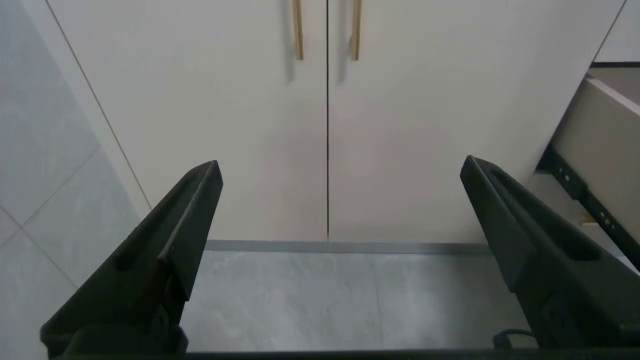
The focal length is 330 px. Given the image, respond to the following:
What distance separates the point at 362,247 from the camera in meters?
0.94

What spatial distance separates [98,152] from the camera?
2.081ft

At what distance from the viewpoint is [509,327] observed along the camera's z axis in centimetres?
76.2

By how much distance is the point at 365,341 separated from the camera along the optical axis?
75.0 cm

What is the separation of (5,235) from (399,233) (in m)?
0.73

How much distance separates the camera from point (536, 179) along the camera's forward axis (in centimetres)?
66.7

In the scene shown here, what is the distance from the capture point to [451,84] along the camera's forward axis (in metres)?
0.54

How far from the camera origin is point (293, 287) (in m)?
0.87

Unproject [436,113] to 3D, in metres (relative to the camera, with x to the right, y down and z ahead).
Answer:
(0.207, -0.126, 0.574)

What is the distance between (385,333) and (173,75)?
0.70 meters

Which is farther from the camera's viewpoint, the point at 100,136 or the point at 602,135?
the point at 100,136

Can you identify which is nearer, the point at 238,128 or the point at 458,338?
the point at 238,128

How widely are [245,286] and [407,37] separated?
708mm

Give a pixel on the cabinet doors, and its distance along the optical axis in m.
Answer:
[399,121], 0.587 m

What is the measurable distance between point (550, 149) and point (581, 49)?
19.5cm

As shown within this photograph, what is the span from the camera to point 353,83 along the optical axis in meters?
0.54

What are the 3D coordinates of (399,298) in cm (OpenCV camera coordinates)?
(20.6, 29.1, 83.1)

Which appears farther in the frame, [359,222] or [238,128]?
[359,222]
